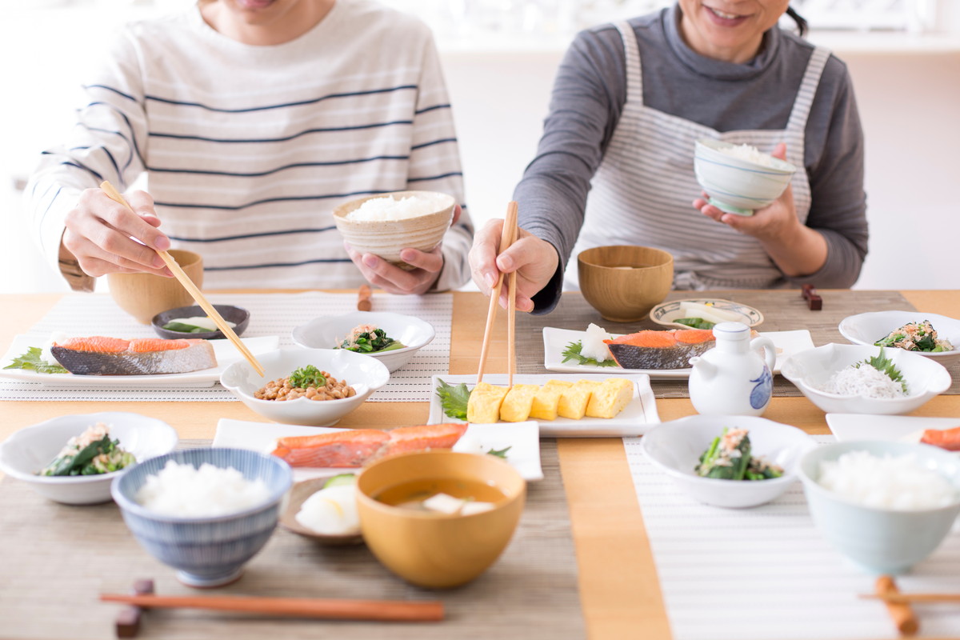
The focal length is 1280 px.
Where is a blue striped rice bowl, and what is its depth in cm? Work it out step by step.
Position in the image: (205, 534)
Endpoints: (130, 529), (282, 502)
Size in the image = √((282 − 130)² + (529 − 502)²) = 154 px
Physical size ≈ 9.9 cm
Depth = focal length × physical size ÷ size in the image = 1280 × 9.9 ÷ 154 = 82.3 cm
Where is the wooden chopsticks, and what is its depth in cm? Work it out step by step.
Position in the image: (290, 607)
Endpoints: (100, 599), (442, 614)
Size in the image = √((442 − 100)² + (614 − 599)²) = 342 px
Physical size ≈ 21.7 cm
Depth = focal length × physical size ÷ size in the image = 1280 × 21.7 ÷ 342 = 81.2 cm
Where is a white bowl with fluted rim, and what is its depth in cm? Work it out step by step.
Position in the image: (851, 354)
Endpoints: (781, 371), (950, 385)
Size in the image = √((950 − 781)² + (385 − 371)²) = 170 px
Physical size ≈ 14.4 cm
Depth = focal length × physical size ÷ size in the image = 1280 × 14.4 ÷ 170 = 108.4 cm
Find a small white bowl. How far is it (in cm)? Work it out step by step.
Position in the image: (698, 438)
Endpoints: (640, 446), (798, 462)
Size in the image = √((798 − 640)² + (462 − 446)²) = 159 px
Physical size ≈ 11.8 cm
Depth = focal length × physical size ÷ size in the image = 1280 × 11.8 ÷ 159 = 95.0 cm
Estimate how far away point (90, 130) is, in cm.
146.2
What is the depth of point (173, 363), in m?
1.138
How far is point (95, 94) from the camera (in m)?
1.491
